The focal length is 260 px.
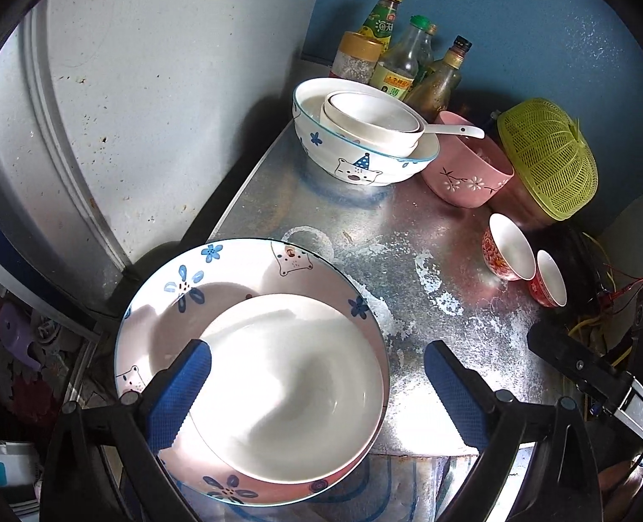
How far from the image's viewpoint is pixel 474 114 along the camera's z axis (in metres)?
0.398

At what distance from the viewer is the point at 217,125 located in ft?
0.854

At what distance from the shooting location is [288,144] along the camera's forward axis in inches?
13.74

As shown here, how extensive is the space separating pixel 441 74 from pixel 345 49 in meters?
0.154

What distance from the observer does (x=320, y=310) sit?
152 mm

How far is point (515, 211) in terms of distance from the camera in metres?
0.378

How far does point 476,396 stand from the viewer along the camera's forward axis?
0.067 metres

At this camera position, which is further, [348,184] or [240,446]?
[348,184]

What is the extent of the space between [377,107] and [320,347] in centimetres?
31.8

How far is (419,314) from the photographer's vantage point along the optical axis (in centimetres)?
26.4

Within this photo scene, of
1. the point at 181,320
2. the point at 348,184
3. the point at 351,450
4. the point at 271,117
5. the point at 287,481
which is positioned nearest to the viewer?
the point at 287,481

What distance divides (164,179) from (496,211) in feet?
1.749

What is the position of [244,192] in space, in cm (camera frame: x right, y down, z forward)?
(-9.0, -8.0, 28.5)

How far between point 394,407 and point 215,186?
0.348 meters

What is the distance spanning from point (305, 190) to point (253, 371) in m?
0.229

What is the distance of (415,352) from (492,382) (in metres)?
0.129

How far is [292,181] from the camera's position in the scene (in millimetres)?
313

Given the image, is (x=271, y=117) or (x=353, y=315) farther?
(x=271, y=117)

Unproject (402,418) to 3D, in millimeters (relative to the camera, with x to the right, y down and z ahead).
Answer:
(77, 149, 204)

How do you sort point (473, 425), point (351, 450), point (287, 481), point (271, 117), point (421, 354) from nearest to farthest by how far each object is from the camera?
point (473, 425) → point (287, 481) → point (351, 450) → point (421, 354) → point (271, 117)

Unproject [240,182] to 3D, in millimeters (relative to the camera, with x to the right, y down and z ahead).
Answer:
(-138, -134, 414)

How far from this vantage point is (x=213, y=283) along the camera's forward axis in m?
0.188

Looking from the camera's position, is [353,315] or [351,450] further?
[353,315]
